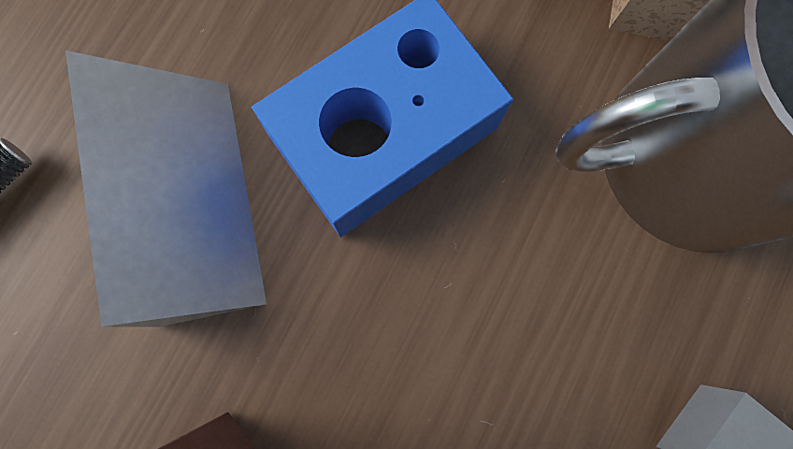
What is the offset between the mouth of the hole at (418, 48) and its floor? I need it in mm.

30 mm

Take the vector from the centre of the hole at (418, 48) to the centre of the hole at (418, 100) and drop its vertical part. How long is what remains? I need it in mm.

22 mm

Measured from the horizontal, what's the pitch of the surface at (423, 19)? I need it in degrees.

0 deg

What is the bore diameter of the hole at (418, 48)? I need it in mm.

17 mm

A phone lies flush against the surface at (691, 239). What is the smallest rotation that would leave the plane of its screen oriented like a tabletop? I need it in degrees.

90 deg

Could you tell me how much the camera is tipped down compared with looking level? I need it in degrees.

80 deg

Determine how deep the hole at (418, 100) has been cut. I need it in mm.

8 mm

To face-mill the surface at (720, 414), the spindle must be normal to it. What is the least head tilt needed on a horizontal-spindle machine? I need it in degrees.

0 deg

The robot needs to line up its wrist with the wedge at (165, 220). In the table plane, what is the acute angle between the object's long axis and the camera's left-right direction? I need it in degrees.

78 deg

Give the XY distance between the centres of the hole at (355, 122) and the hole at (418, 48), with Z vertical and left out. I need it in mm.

39 mm

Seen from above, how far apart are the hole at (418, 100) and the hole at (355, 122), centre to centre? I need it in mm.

26 mm

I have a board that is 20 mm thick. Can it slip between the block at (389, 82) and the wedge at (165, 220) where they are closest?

no

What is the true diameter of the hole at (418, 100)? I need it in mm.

5 mm

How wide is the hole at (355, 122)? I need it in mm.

28 mm

